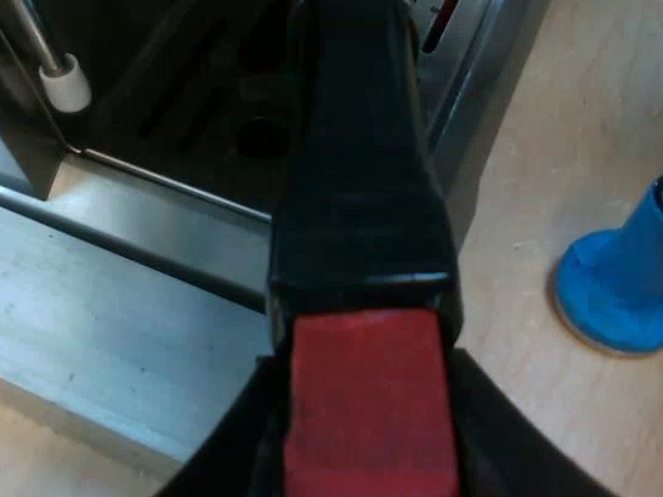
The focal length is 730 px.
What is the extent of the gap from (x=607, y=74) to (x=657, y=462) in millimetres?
184

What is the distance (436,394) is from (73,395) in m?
0.16

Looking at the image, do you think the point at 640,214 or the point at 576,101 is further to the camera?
the point at 576,101

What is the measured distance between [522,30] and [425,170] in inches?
8.23

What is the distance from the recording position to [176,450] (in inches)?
8.23

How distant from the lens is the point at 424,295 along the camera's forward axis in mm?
99

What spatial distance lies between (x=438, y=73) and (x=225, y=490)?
22.2 cm

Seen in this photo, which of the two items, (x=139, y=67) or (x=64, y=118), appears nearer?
(x=64, y=118)

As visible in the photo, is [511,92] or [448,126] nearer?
[448,126]

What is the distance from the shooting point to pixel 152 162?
254mm

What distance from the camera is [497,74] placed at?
0.28 meters

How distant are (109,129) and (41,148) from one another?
0.03 m

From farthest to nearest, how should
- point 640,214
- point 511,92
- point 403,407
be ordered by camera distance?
point 511,92
point 640,214
point 403,407

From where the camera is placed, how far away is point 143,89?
271 millimetres

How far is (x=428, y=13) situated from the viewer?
0.958 ft

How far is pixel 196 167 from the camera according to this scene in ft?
0.83

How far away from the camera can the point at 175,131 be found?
261mm

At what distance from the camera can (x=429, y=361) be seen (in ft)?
0.30

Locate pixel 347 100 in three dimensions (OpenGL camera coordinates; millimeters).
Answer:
(3, 25, -125)

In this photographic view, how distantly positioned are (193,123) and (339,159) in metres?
0.16

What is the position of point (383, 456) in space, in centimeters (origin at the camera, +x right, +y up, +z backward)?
(0.6, -2.4, -8.3)

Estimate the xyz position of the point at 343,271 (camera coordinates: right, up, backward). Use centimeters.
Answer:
(0.2, -0.3, -9.9)

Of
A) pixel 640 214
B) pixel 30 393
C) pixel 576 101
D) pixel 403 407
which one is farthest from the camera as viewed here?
pixel 576 101
